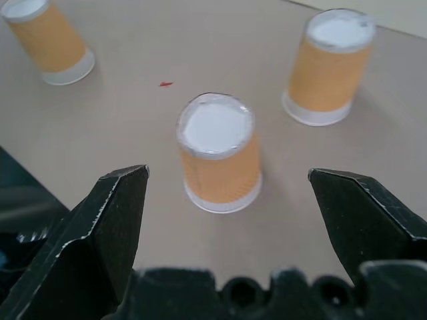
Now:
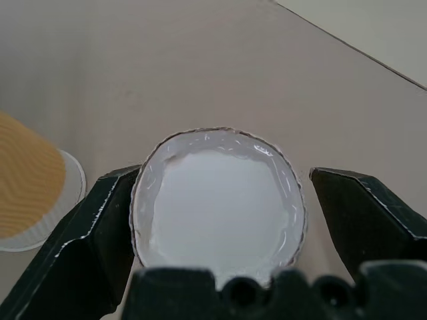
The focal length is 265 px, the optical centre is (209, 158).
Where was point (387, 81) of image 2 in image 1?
out of view
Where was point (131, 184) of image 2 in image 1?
on the gripper
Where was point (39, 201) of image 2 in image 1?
[74, 48]
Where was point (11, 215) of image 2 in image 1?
[64, 53]
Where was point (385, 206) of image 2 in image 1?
on the gripper
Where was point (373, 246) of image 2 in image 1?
on the gripper
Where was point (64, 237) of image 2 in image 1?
on the gripper
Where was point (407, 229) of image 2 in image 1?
on the gripper
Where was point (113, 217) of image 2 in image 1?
on the gripper
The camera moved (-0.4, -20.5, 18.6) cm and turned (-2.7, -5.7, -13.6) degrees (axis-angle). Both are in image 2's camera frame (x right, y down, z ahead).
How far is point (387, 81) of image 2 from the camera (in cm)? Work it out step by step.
Match in image 1: out of view, so can't triangulate
Depth ≈ 20.2 cm
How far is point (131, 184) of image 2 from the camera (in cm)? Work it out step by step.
Match in image 1: it moves with the camera, so can't triangulate
Depth ≈ 8.6 cm
